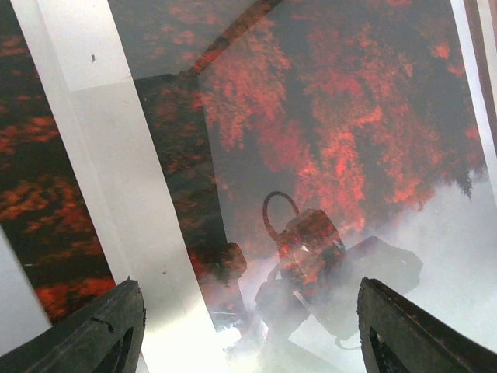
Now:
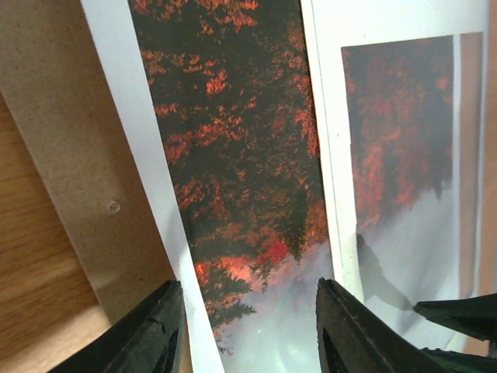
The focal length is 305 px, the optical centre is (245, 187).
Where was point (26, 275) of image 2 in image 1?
out of view
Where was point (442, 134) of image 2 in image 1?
[455, 112]
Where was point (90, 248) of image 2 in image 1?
out of view
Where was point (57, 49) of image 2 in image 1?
out of view
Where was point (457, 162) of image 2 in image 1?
[489, 146]
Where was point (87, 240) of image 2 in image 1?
out of view
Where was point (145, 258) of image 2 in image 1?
out of view
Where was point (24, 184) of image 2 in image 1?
out of view
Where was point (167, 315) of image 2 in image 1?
on the gripper
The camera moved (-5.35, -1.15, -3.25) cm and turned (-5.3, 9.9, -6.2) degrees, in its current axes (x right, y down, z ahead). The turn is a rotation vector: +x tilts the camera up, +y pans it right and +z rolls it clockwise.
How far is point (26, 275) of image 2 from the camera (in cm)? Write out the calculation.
In image 1: out of view, so can't triangulate
Depth by eye ≈ 7.6 cm
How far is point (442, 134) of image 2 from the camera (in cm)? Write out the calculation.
In image 1: (455, 112)
Lens distortion: small
Without the rotation = (455, 112) rotated by (5.3, -9.9, 6.2) degrees = (396, 109)
Parallax in x = 396 - 442 = -46 px
Pixels from centre = 396 - 245 = 151 px
Depth = (focal length × move right - pixels from centre × move ahead) / parallax = (305 × (-5.35) - 151 × (-3.25)) / (-46) = (-1631.75 - (-490.75)) / (-46) = -1141 / (-46) = 24.8 cm
